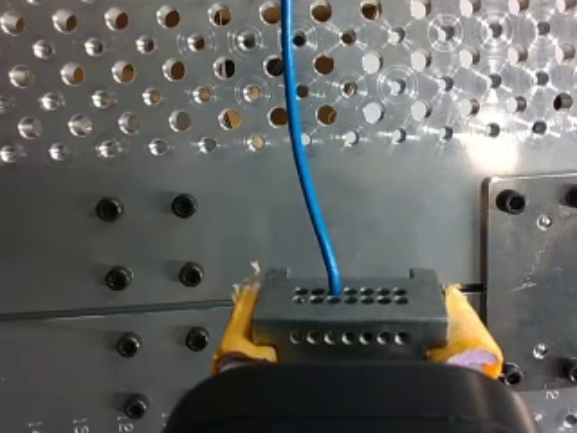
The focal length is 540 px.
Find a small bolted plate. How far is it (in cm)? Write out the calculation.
Position in the image: (541, 278)
Edge pixels: (540, 175), (540, 388)
Apparent size = 388 - 175 = 213 px
Real size ~ 10.0 cm
Depth = focal length * real size / apparent size = 540 * 10.0 / 213 = 25.4 cm
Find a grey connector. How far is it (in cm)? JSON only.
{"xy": [350, 305], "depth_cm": 11.6}
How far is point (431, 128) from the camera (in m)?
0.231
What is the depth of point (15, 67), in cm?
21.5
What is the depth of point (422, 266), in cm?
24.4
